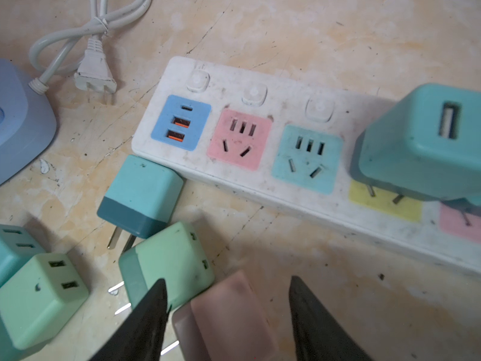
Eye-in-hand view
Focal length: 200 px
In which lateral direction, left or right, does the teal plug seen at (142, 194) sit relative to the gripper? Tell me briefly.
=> It's left for the teal plug seen at (142, 194).
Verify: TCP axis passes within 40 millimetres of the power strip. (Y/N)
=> N.
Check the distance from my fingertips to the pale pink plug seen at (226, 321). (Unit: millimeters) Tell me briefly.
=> Around 21 millimetres to the pale pink plug seen at (226, 321).
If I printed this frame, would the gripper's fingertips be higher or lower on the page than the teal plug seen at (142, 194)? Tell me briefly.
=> In the frame, the gripper's fingertips appear lower than the teal plug seen at (142, 194).
